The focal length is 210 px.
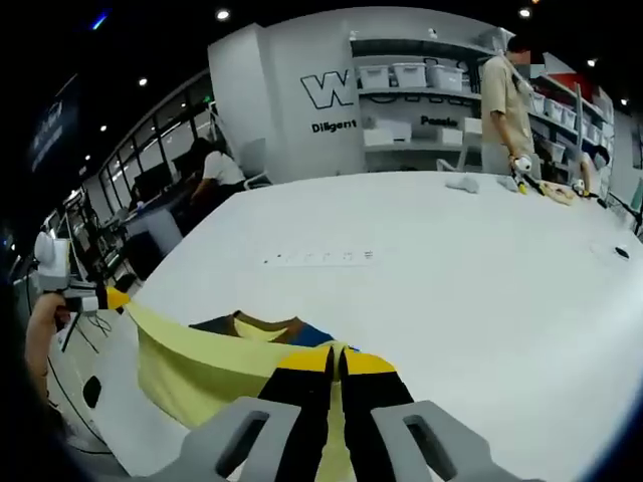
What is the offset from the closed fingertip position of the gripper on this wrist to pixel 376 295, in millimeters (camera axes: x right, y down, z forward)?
(60, 18, 216)

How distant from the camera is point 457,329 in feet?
0.846

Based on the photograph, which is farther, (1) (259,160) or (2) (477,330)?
(1) (259,160)

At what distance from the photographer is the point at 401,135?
1801mm

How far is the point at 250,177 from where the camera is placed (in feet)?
6.701

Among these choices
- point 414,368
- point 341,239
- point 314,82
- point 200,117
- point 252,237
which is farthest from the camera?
point 200,117

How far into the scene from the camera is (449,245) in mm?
414

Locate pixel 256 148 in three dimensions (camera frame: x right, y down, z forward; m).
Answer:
(-0.775, -1.052, 1.870)

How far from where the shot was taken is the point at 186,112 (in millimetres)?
2368

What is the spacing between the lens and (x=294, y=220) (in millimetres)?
622

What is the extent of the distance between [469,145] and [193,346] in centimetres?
179.9

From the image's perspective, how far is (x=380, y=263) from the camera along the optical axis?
0.407m

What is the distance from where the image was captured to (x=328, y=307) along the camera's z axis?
1.117ft

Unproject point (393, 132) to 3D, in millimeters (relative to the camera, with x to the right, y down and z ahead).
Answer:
(589, -1175, 1786)

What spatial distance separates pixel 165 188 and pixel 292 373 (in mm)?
3170

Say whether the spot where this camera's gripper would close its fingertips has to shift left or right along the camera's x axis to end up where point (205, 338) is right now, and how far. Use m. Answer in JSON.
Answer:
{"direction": "left", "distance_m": 0.107}

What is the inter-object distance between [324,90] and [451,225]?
7.646ft

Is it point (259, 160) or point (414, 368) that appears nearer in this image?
point (414, 368)

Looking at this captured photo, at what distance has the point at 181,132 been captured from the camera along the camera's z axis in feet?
8.432

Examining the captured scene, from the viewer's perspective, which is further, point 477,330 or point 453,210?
point 453,210

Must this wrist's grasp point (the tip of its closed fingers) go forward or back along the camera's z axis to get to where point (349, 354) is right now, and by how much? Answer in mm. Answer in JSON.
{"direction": "back", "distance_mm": 29}

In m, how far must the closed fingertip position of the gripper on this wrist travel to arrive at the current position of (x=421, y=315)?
0.211

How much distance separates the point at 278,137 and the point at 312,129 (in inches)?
16.30

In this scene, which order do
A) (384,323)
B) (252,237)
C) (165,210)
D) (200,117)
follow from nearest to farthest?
(384,323) → (252,237) → (165,210) → (200,117)

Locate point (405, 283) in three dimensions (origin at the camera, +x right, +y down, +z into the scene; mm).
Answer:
(126, 56, 353)

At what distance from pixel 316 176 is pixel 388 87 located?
142.1 cm

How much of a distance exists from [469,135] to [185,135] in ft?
13.221
